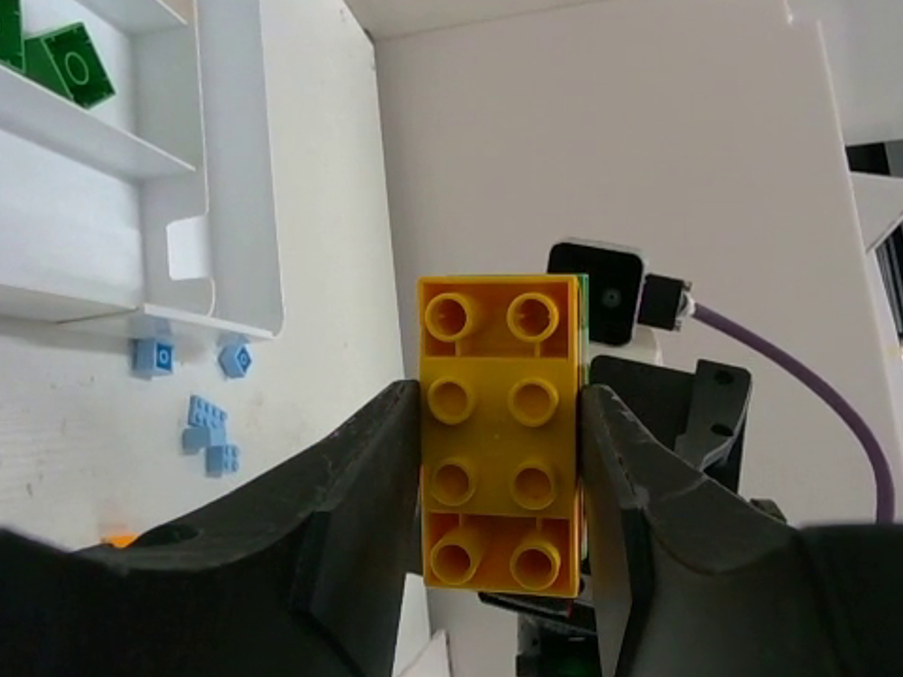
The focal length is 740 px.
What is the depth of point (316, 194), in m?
0.636
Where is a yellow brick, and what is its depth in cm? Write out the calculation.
Position in the image: (501, 352)
Edge pixels: (500, 278), (506, 592)
Apparent size = √((506 − 500)² + (592 − 278)²) = 314 px
Physical size ≈ 6.0 cm
Depth = focal length × physical size ÷ apparent size = 740 × 6.0 ÷ 314 = 14.1 cm
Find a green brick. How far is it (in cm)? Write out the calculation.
Position in the image: (61, 57)
Edge pixels: (48, 33), (81, 105)
Apparent size = √((81 − 48)² + (105 − 33)²) = 79 px
Physical size ≈ 3.1 cm
Depth = focal length × physical size ÷ apparent size = 740 × 3.1 ÷ 79 = 29.0 cm
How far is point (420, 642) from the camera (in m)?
0.754
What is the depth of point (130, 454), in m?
0.344
